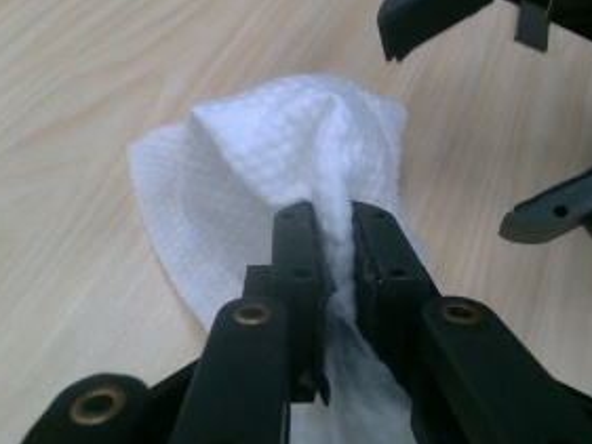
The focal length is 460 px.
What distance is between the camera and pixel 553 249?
0.670 feet

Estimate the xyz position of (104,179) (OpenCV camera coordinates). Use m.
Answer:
(-0.072, -0.016, 0.170)

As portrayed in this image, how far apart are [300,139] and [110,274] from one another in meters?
0.093

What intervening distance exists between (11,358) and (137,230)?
0.055m

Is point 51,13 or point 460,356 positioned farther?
point 51,13

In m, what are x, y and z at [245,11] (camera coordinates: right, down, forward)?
(-0.027, -0.111, 0.237)

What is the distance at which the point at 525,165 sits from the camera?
227 millimetres

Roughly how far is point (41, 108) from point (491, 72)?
0.230m

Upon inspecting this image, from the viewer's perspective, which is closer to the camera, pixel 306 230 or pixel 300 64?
pixel 306 230

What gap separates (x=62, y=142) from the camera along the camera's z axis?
6.86 inches

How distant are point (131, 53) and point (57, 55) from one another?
0.101 feet

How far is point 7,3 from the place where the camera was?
0.668 ft

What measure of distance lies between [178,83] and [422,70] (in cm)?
12.9

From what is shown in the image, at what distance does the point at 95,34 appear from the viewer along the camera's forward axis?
206 mm

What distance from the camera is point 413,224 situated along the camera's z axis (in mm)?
193

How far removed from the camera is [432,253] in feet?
0.615

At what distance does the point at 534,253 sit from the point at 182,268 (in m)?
0.149

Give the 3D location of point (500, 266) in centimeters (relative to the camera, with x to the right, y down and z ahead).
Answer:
(8.5, 1.8, 19.3)

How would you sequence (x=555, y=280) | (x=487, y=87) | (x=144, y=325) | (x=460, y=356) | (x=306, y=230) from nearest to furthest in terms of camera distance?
(x=460, y=356), (x=306, y=230), (x=144, y=325), (x=555, y=280), (x=487, y=87)

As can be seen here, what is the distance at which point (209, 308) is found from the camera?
14.9 centimetres

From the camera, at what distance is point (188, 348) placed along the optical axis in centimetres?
14.8

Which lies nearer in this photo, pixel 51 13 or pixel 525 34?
pixel 51 13

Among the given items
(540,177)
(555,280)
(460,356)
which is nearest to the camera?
(460,356)
